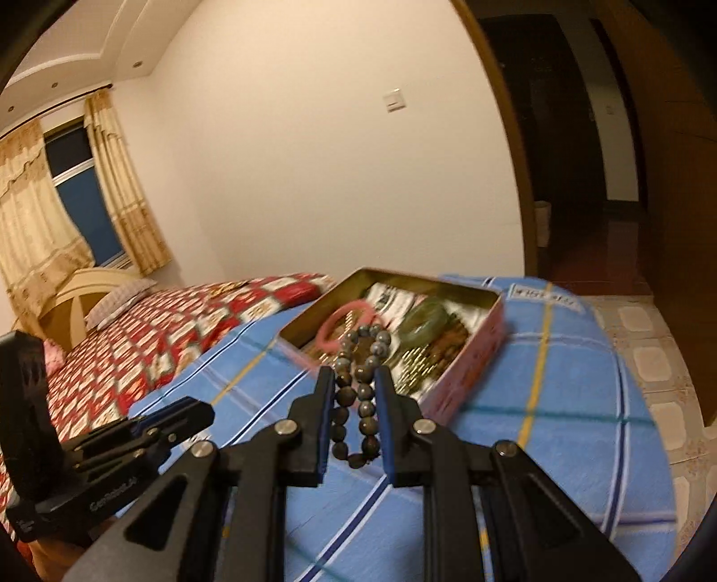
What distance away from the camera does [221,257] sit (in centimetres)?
226.2

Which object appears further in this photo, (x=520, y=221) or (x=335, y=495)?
(x=520, y=221)

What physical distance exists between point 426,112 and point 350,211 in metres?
0.68

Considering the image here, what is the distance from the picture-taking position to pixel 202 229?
216.9 centimetres

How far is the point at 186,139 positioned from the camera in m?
1.64

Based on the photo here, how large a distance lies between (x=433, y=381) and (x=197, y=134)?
229.2 centimetres

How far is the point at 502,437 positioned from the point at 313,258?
65.78 inches

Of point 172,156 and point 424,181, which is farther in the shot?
point 172,156

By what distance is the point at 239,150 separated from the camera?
4.931 feet

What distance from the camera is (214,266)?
2333mm

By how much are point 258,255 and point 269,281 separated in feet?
4.67

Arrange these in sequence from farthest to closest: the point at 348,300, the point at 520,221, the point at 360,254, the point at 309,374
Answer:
the point at 360,254, the point at 520,221, the point at 348,300, the point at 309,374

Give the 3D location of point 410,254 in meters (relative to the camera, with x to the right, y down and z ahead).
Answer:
(0.320, -0.267, 1.406)

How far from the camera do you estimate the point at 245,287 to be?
0.72 meters

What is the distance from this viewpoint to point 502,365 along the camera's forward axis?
207mm

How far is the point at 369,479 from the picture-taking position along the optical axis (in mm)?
170

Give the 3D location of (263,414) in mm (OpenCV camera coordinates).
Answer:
(-91, 115, 265)

